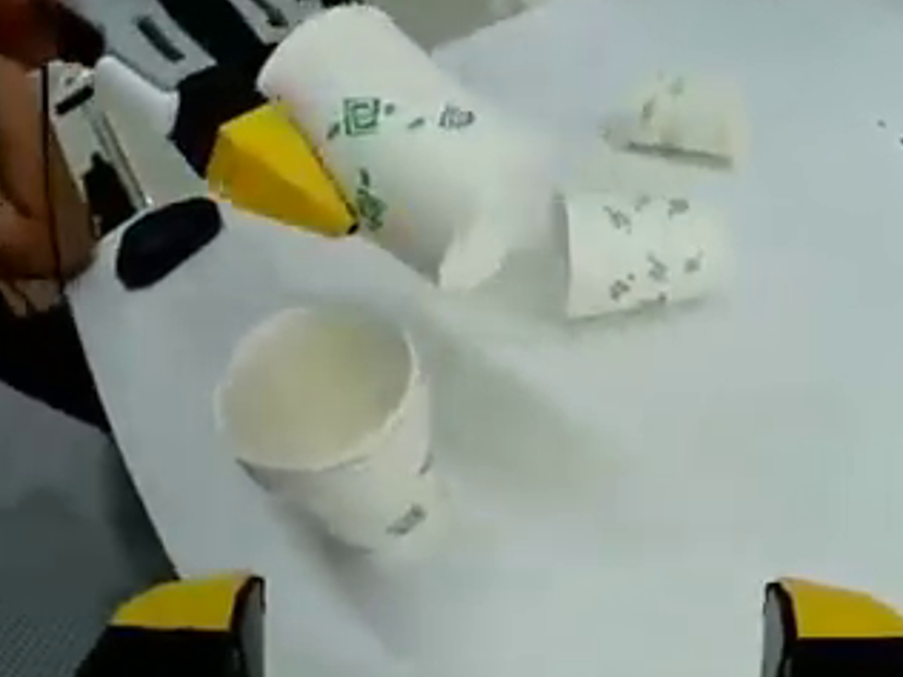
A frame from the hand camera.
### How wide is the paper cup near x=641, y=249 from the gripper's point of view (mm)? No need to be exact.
58 mm

